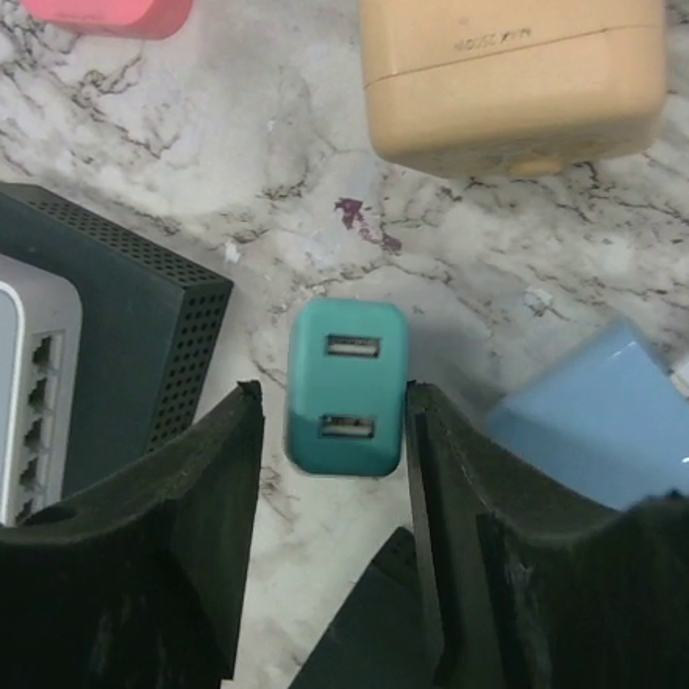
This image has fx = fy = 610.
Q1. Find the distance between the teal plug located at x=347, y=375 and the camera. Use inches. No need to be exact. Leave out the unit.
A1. 5

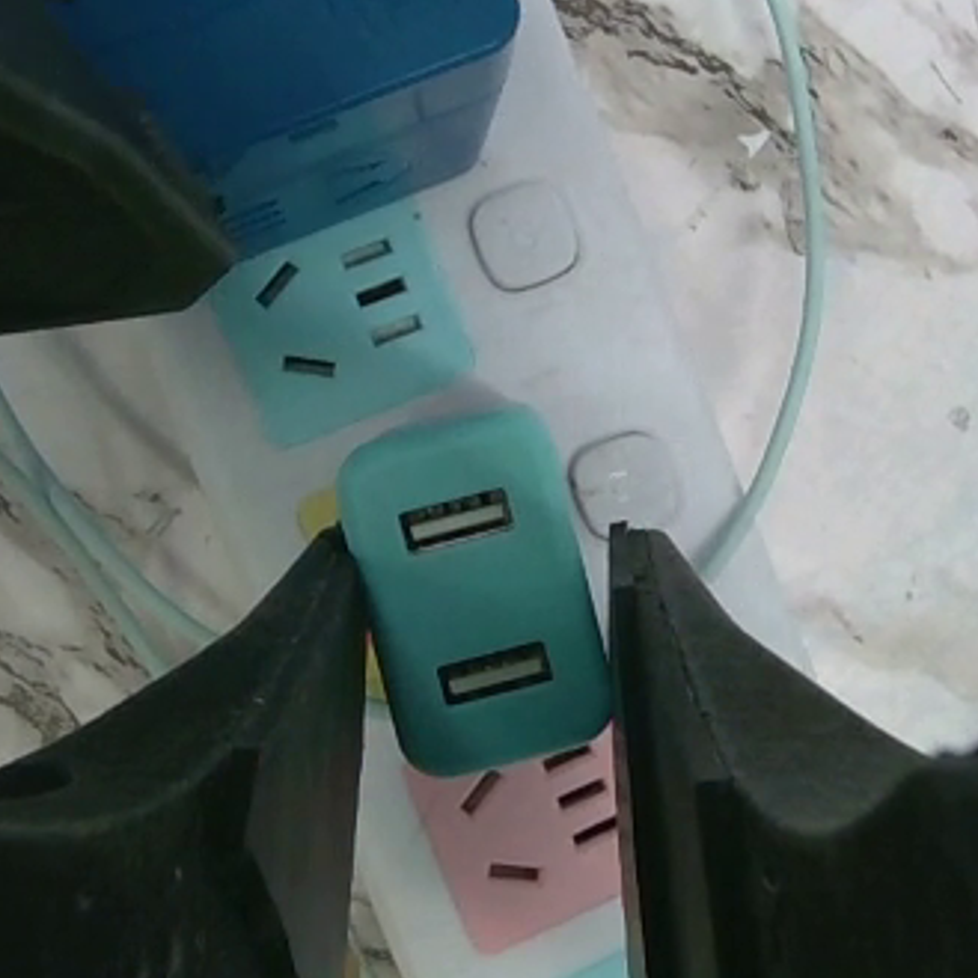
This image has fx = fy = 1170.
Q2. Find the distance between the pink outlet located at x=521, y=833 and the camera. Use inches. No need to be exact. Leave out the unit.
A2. 7

